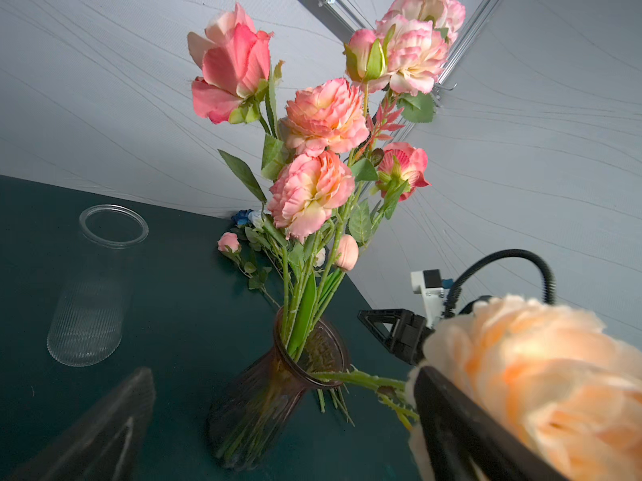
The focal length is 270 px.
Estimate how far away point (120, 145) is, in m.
0.56
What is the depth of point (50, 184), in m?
0.54
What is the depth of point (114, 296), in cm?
32.4
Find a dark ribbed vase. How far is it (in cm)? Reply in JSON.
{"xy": [268, 400], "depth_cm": 30.4}
